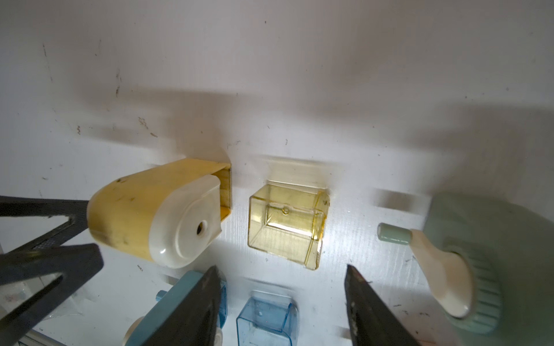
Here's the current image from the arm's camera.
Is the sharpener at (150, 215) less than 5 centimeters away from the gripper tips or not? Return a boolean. False
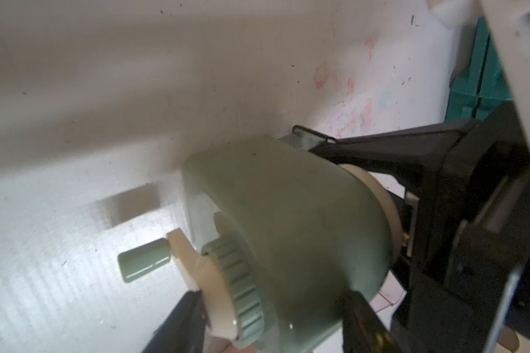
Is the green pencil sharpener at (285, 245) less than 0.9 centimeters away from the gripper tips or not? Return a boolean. False
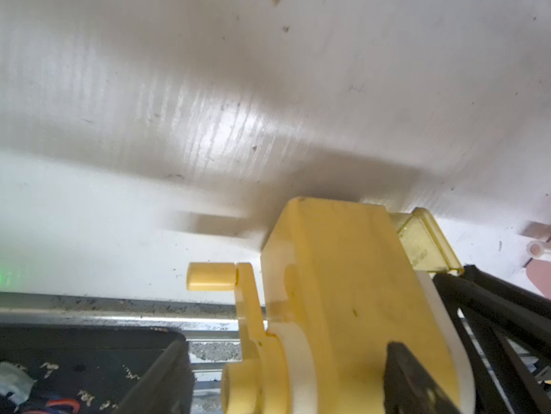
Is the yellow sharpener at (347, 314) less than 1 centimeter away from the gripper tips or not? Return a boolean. False
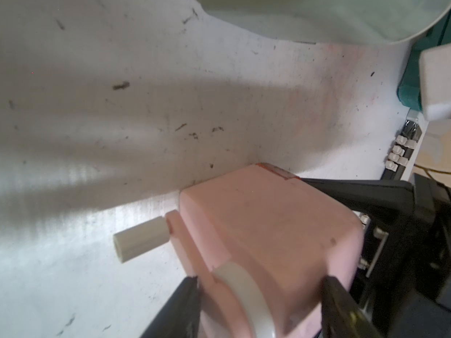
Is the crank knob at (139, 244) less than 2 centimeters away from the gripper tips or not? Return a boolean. False
